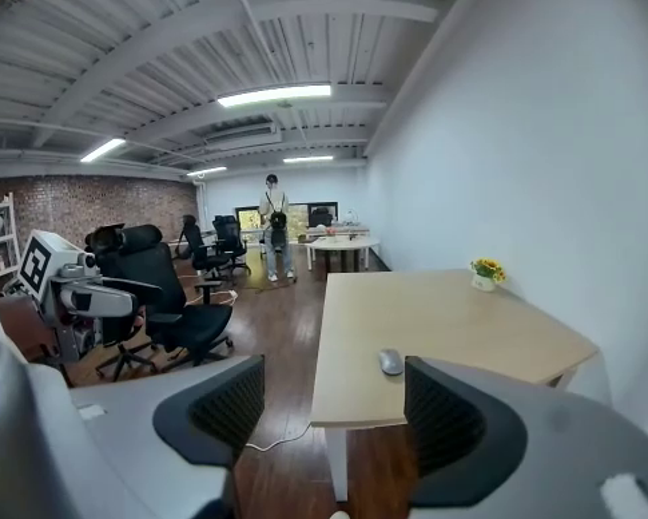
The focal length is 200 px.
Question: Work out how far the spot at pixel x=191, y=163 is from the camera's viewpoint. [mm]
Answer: about 5492 mm

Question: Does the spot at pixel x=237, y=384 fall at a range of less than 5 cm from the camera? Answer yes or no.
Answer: no

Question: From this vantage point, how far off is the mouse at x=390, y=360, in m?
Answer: about 0.509 m

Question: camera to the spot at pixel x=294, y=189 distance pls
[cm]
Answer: about 596.4 cm

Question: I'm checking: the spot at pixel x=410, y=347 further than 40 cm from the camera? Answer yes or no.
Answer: yes

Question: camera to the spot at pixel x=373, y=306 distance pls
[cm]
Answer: about 86.0 cm

